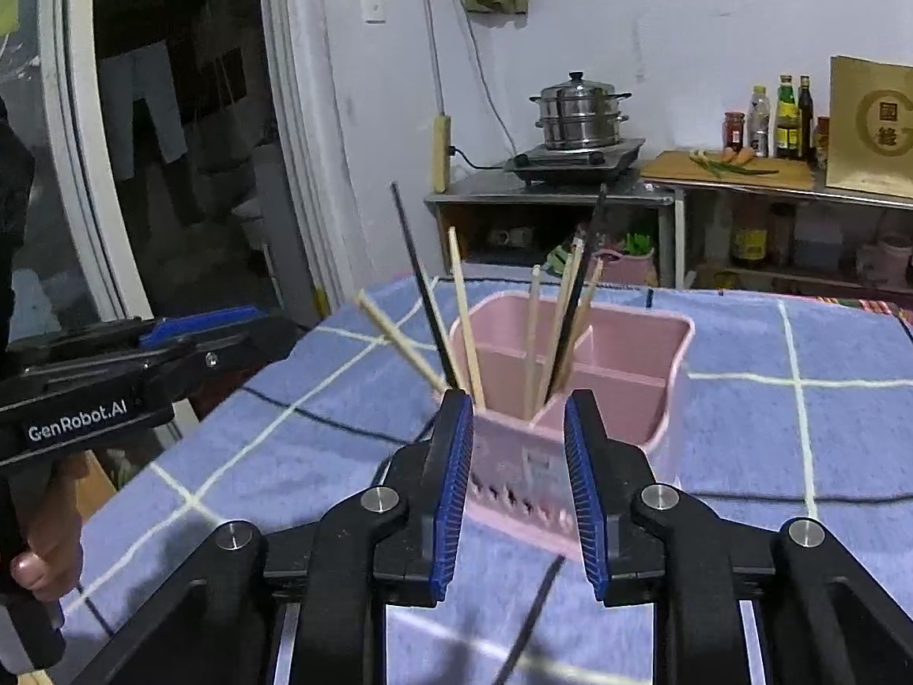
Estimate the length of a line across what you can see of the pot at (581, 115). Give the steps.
Physical size ≈ 23.2 cm
Edge pixels: (539, 112), (619, 109)
Apparent size = sqrt((619 - 539)^2 + (112 - 109)^2) = 80 px
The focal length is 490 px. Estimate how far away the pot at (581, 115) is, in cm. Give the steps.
Distance from the camera = focal length * physical size / apparent size = 490 * 23.2 / 80 = 142.1 cm
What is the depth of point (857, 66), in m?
0.795
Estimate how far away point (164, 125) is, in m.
2.032
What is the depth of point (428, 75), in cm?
137.8
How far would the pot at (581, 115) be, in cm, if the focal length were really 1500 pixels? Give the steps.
Distance from the camera = focal length * physical size / apparent size = 1500 * 23.2 / 80 = 435.0 cm
